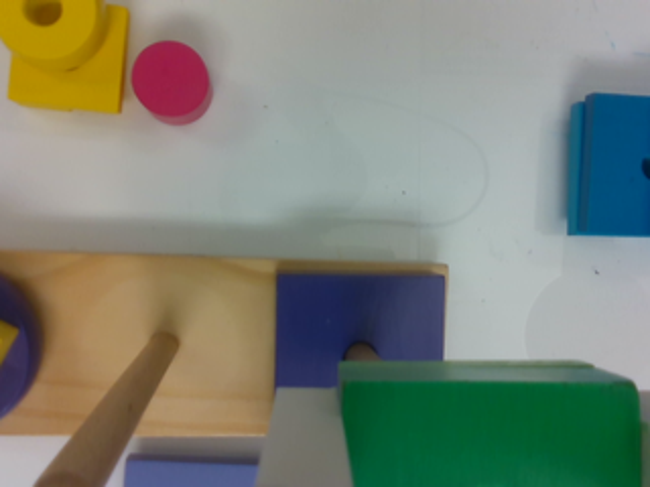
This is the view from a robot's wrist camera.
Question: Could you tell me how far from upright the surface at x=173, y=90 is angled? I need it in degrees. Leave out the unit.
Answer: 86

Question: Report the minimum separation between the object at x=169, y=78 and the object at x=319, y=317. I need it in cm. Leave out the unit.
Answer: 8.4

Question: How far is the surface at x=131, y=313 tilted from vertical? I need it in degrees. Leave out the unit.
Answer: 89

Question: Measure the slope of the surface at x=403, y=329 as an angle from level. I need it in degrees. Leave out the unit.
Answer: 1

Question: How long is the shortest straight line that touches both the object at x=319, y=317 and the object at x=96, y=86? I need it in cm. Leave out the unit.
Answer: 10.7

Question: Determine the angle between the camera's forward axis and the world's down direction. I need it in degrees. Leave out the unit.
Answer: 6

